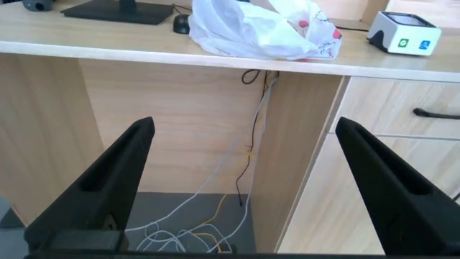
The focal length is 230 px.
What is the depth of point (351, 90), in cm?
44.3
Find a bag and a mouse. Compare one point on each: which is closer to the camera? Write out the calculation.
Bag: pixel (261, 29), depth ~ 30.3 cm
Mouse: pixel (181, 27), depth ~ 49.1 cm
Compare the depths: 30.3 < 49.1
Answer: bag
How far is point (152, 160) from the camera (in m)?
1.170
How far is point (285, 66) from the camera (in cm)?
40.1
